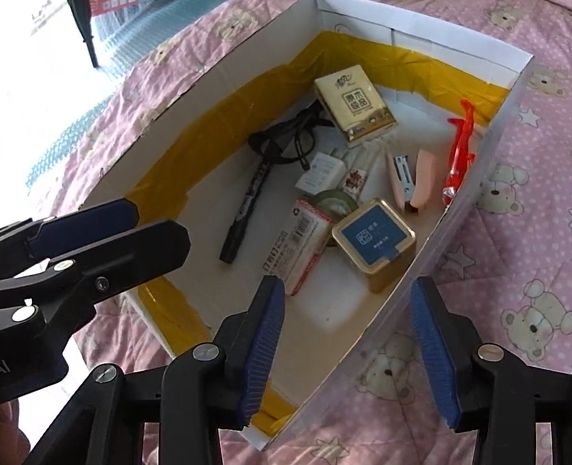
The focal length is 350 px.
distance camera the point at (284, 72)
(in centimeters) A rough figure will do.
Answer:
33 centimeters
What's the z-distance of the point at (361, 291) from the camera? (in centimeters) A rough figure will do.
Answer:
28 centimeters
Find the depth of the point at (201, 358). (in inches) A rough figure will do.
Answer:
3 inches
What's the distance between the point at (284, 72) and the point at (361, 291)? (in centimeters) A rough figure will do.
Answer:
22 centimeters
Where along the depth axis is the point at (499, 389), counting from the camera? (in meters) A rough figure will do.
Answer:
0.06 meters
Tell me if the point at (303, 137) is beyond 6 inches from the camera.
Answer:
yes
